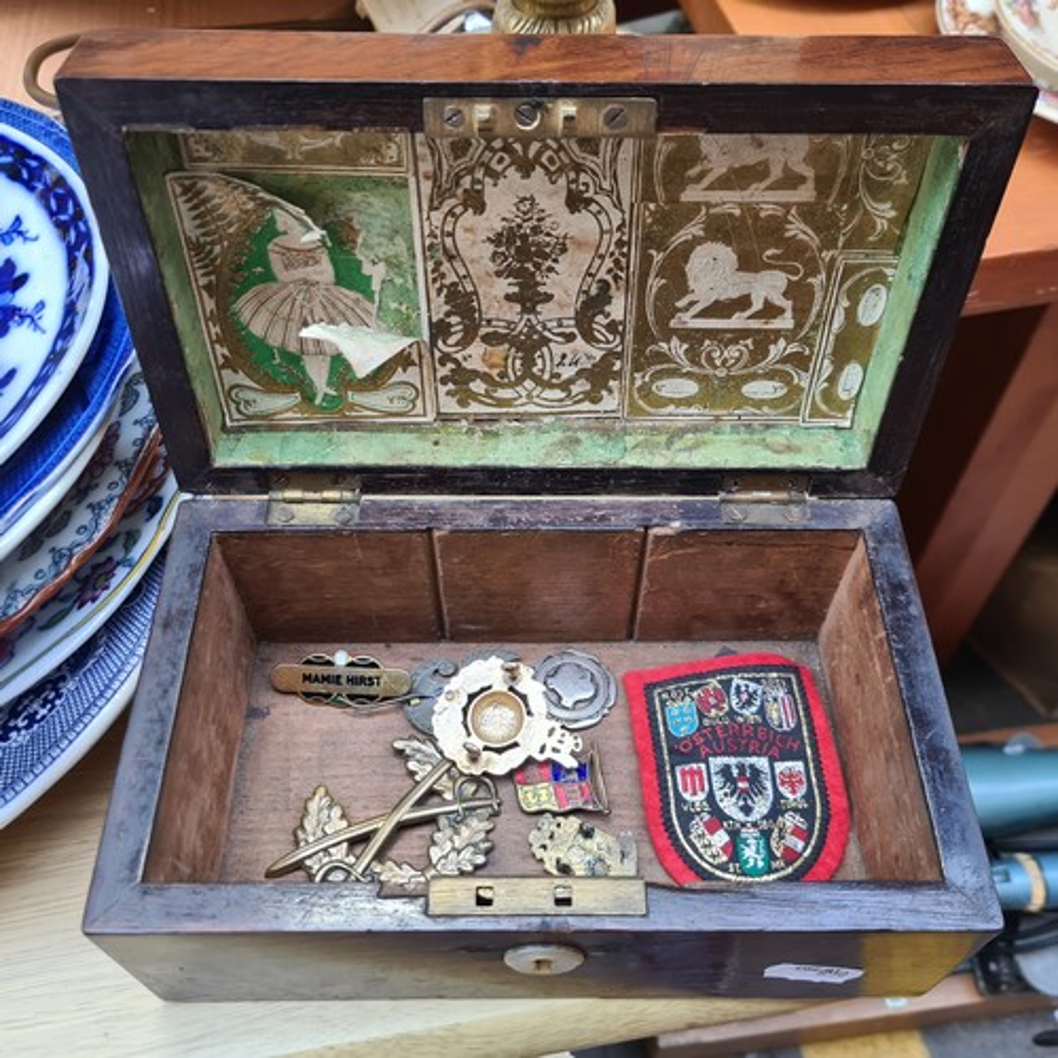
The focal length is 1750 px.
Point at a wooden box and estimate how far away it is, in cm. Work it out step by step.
Pixel: (532, 472)
Edge pixels: (455, 989), (599, 41)
Size in pixels = sqrt((599 - 455)**2 + (989 - 41)**2) = 959 px
True size ~ 26.7 cm
Distance from the camera = focal length * true size / size in pixels = 1750 * 26.7 / 959 = 48.7 cm
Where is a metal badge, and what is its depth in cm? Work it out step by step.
Pixel: (447, 815)
Edge pixels: (267, 868), (498, 800)
Size in pixels = sqrt((498 - 267)**2 + (868 - 800)**2) = 241 px
True size ~ 7.2 cm
Distance from the camera = focal length * true size / size in pixels = 1750 * 7.2 / 241 = 52.3 cm
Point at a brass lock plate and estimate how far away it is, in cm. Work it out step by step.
Pixel: (538, 896)
Edge pixels: (428, 896), (646, 896)
Size in pixels = 646 - 428 = 218 px
True size ~ 5.6 cm
Distance from the camera = focal length * true size / size in pixels = 1750 * 5.6 / 218 = 45.0 cm
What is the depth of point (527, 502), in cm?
52.4
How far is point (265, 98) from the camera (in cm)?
42.7
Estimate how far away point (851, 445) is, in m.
0.52
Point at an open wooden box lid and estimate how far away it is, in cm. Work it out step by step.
Pixel: (540, 252)
Edge pixels: (108, 244), (980, 244)
Size in pixels = 980 - 108 = 872 px
True size ~ 23.8 cm
Distance from the camera = focal length * true size / size in pixels = 1750 * 23.8 / 872 = 47.8 cm
